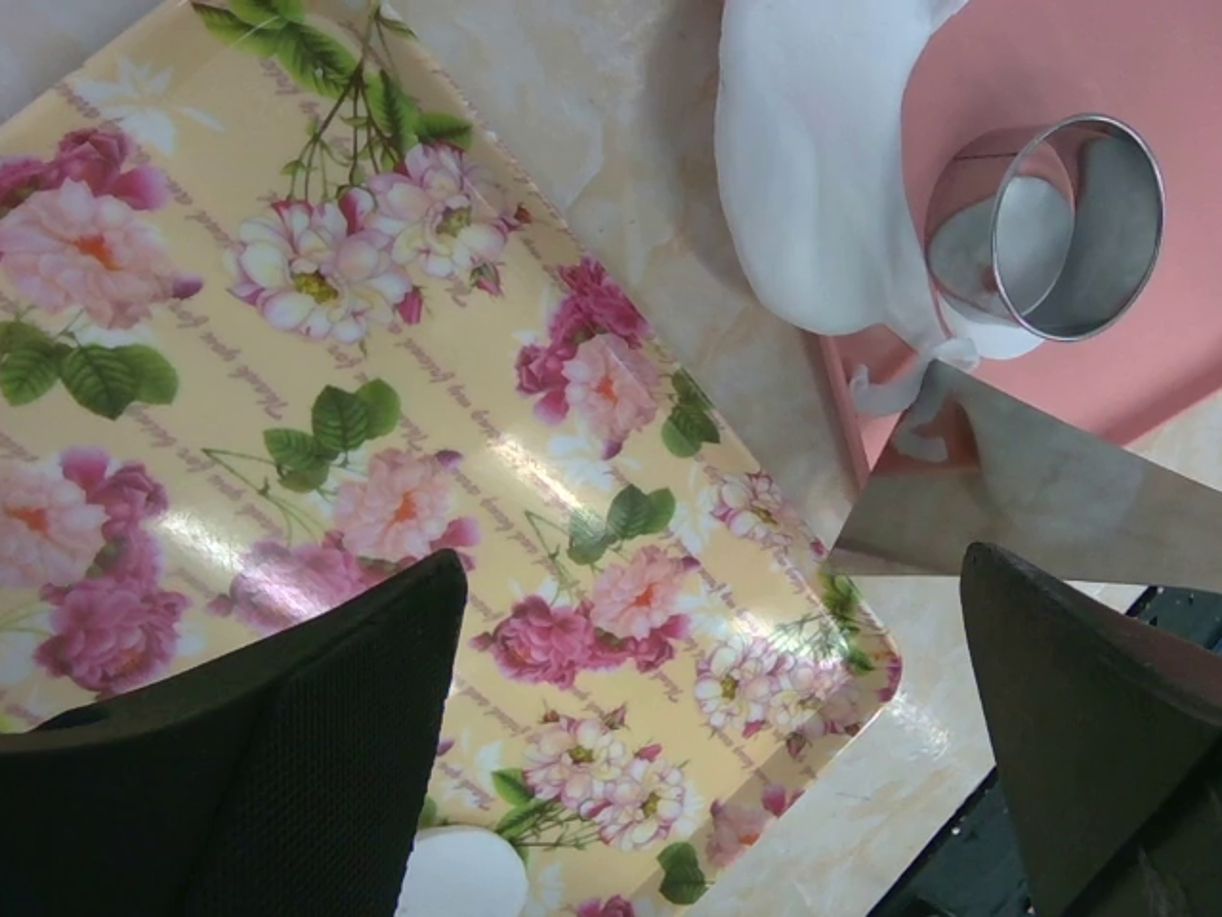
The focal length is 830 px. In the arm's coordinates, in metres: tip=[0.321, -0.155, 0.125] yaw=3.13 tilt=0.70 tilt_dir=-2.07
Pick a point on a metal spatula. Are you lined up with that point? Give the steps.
Metal spatula: at (1060, 497)
Spot straight below the gripper: (583, 436)
Offset right in the image ≈ 0.094 m
Offset up in the image ≈ -0.002 m
Image right, in the arm's axes = (cos(yaw), sin(yaw)) = (cos(3.13), sin(3.13)) = (-1.000, 0.012)
Image up, in the arm's axes = (-sin(yaw), cos(yaw)) = (-0.012, -1.000)
Move = offset right · image right + offset up · image up = 0.094 · (-1.000, 0.012) + (-0.002) · (-0.012, -1.000) = (-0.094, 0.003) m
New position = tip + move = (0.321, -0.155) + (-0.094, 0.003) = (0.227, -0.152) m
Length of the move = √((-0.094)² + 0.003²) = 0.094 m
Lined up (within 0.02 m)? 0.094 ≥ 0.02, so no
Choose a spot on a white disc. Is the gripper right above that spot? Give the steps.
White disc: at (464, 877)
Spot straight below the gripper: (583, 436)
Offset right in the image ≈ -0.044 m
Offset up in the image ≈ -0.146 m
Image right, in the arm's axes = (cos(yaw), sin(yaw)) = (cos(3.13), sin(3.13)) = (-1.000, 0.012)
Image up, in the arm's axes = (-sin(yaw), cos(yaw)) = (-0.012, -1.000)
Move = offset right · image right + offset up · image up = -0.044 · (-1.000, 0.012) + (-0.146) · (-0.012, -1.000) = (0.046, 0.145) m
New position = tip + move = (0.321, -0.155) + (0.046, 0.145) = (0.367, -0.010) m
Length of the move = √(0.046² + 0.145²) = 0.152 m
Lined up (within 0.02 m)? 0.152 ≥ 0.02, so no
